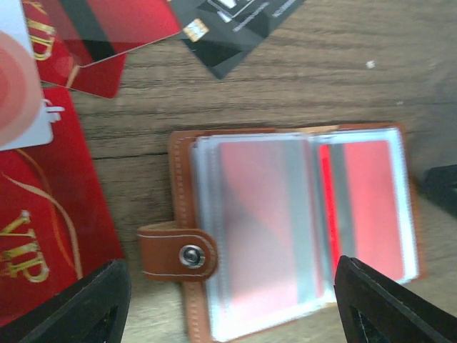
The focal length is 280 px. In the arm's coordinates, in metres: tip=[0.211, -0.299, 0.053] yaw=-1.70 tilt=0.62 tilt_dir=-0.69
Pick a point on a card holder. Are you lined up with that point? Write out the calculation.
Card holder: pixel (232, 217)
Where the gripper would land if lowered straight down: (216, 263)
Offset right in the image: about 0.013 m
Offset up in the image: about 0.018 m
Image right, in the arm's axes = (cos(yaw), sin(yaw)) = (cos(-1.70), sin(-1.70)) = (-0.129, -0.992)
Image up, in the arm's axes = (-sin(yaw), cos(yaw)) = (0.992, -0.129)
Move = offset right * image right + offset up * image up = 0.013 * (-0.129, -0.992) + 0.018 * (0.992, -0.129) = (0.016, -0.015) m
Goal = tip + move = (0.211, -0.299) + (0.016, -0.015) = (0.227, -0.314) m
Length of the move = sqrt(0.016^2 + (-0.015)^2) = 0.022 m
Lined up (within 0.02 m)? 0.022 >= 0.02, so no
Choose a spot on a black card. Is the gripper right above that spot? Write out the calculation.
Black card: pixel (223, 30)
Where the gripper would land if lowered straight down: (216, 263)
Offset right in the image: about 0.012 m
Offset up in the image: about 0.117 m
Image right, in the arm's axes = (cos(yaw), sin(yaw)) = (cos(-1.70), sin(-1.70)) = (-0.129, -0.992)
Image up, in the arm's axes = (-sin(yaw), cos(yaw)) = (0.992, -0.129)
Move = offset right * image right + offset up * image up = 0.012 * (-0.129, -0.992) + 0.117 * (0.992, -0.129) = (0.115, -0.027) m
Goal = tip + move = (0.211, -0.299) + (0.115, -0.027) = (0.326, -0.326) m
Length of the move = sqrt(0.115^2 + (-0.027)^2) = 0.118 m
Lined up (within 0.02 m)? 0.118 >= 0.02, so no
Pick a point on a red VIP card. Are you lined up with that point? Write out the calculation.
Red VIP card: pixel (97, 30)
Where the gripper would land if lowered straight down: (216, 263)
Offset right in the image: about -0.050 m
Offset up in the image: about 0.103 m
Image right, in the arm's axes = (cos(yaw), sin(yaw)) = (cos(-1.70), sin(-1.70)) = (-0.129, -0.992)
Image up, in the arm's axes = (-sin(yaw), cos(yaw)) = (0.992, -0.129)
Move = offset right * image right + offset up * image up = -0.050 * (-0.129, -0.992) + 0.103 * (0.992, -0.129) = (0.109, 0.036) m
Goal = tip + move = (0.211, -0.299) + (0.109, 0.036) = (0.320, -0.263) m
Length of the move = sqrt(0.109^2 + 0.036^2) = 0.115 m
Lined up (within 0.02 m)? 0.115 >= 0.02, so no
